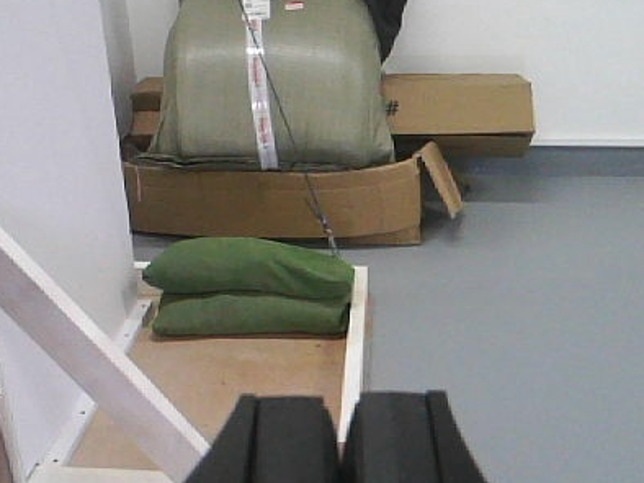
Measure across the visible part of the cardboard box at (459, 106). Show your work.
True size ≈ 23.7 cm
Edge pixels: (459, 74), (459, 153)
Size in the image = 153 − 74 = 79 px
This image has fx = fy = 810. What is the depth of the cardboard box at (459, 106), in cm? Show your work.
Distance = focal length × true size ÷ size in the image = 810 × 23.7 ÷ 79 = 243.0 cm
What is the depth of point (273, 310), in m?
1.751
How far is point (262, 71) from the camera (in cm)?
204.1
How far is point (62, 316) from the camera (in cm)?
114.4
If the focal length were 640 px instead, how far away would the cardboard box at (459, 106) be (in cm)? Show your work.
Distance = focal length × true size ÷ size in the image = 640 × 23.7 ÷ 79 = 192.0 cm
